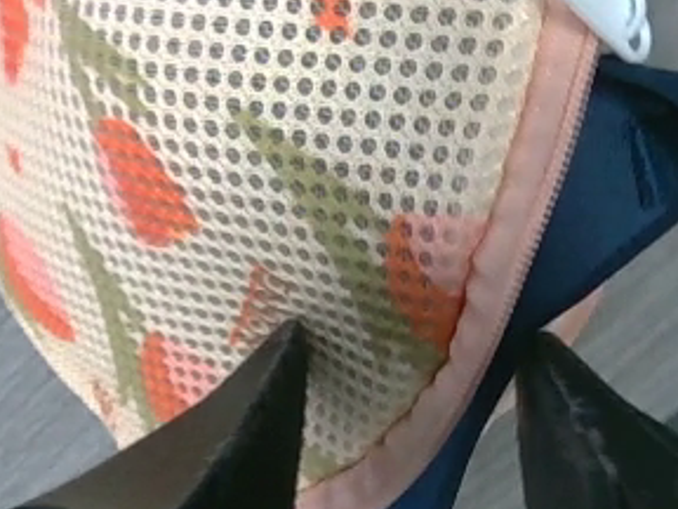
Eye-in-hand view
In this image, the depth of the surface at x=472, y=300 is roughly 0.126 m.
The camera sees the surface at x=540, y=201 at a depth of 0.120 m.
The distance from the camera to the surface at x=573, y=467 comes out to 0.092 m.
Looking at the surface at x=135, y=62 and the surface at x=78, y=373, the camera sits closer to the surface at x=135, y=62.
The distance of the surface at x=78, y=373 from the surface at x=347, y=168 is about 0.080 m.
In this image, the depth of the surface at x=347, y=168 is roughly 0.132 m.
